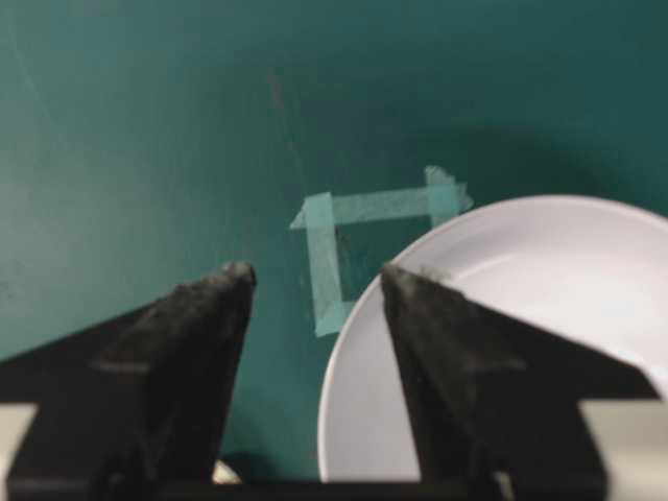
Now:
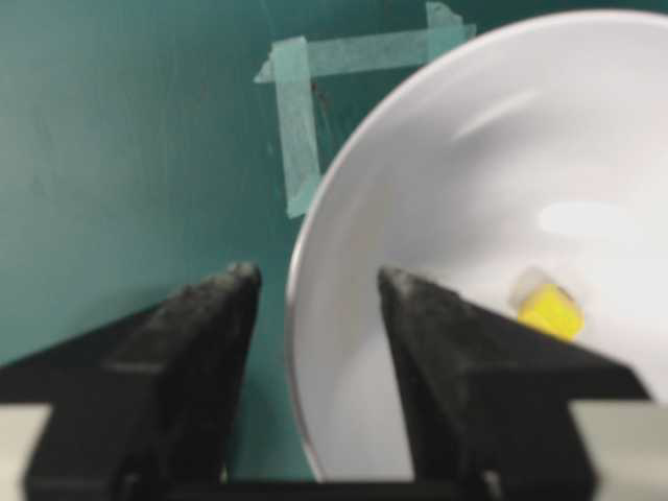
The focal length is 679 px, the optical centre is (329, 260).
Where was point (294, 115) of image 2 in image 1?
[321, 254]
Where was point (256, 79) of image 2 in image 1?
[291, 226]
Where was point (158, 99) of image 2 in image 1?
[213, 241]
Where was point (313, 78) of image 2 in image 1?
[336, 225]
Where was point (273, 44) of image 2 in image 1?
[305, 199]
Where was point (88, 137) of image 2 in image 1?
[156, 271]
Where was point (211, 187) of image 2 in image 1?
[254, 311]
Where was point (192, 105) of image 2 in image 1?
[240, 246]
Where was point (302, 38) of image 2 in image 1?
[327, 194]
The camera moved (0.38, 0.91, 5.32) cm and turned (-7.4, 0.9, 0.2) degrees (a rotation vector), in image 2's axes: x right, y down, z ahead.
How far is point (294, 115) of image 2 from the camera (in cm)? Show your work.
Same point in image 1: (321, 254)
Lens distortion: small
With the camera's turn undone = (321, 254) rotated by (7.4, -0.9, -0.2) degrees = (310, 166)
Shift in y = 166 − 115 = 51 px
Pixels from centre = 166 − 260 = -94 px
Depth = (focal length × move down − pixels from centre × move ahead) ÷ shift = (679 × 0.91 − (-94) × 5.32) ÷ 51 = (617.89 − (-500.08)) ÷ 51 = 1117.97 ÷ 51 = 21.9 cm
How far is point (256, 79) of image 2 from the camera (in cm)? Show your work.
Same point in image 1: (291, 226)
Lens distortion: small
With the camera's turn undone = (291, 226) rotated by (7.4, -0.9, -0.2) degrees = (279, 137)
Shift in y = 137 − 79 = 58 px
Pixels from centre = 137 − 260 = -123 px
Depth = (focal length × move down − pixels from centre × move ahead) ÷ shift = (679 × 0.91 − (-123) × 5.32) ÷ 58 = (617.89 − (-654.36)) ÷ 58 = 1272.25 ÷ 58 = 21.9 cm
